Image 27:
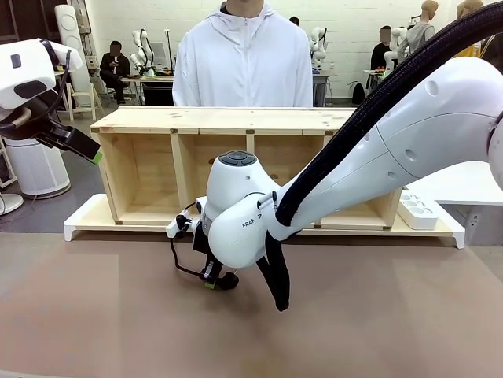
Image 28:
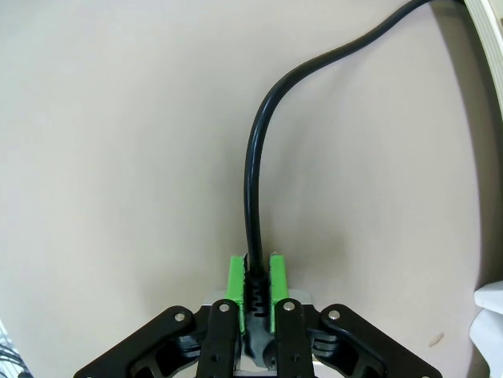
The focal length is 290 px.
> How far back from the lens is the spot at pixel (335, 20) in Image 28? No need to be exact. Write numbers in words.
Six inches
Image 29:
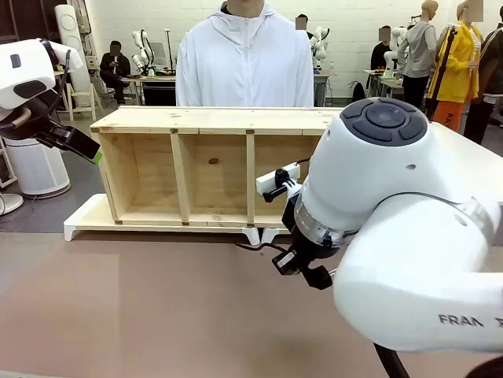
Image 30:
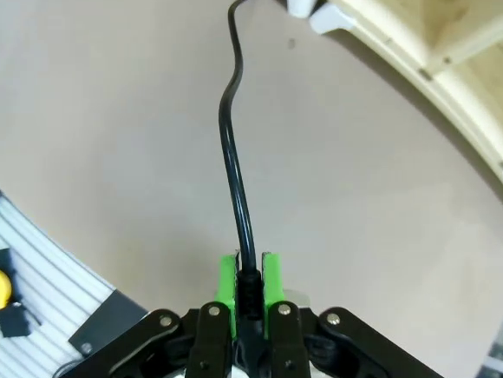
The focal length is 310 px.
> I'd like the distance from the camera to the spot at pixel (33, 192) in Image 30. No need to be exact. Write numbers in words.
Eleven inches
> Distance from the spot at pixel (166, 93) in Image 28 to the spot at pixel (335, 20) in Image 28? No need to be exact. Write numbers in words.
Four inches
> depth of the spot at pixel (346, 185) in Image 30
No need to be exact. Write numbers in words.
Fourteen inches
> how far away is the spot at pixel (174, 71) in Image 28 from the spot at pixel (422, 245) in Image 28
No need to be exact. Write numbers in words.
Eight inches
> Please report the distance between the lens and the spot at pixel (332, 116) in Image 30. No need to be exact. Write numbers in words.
Fourteen inches
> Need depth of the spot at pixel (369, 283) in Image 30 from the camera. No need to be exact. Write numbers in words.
Fourteen inches
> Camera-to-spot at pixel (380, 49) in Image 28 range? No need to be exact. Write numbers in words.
Six inches
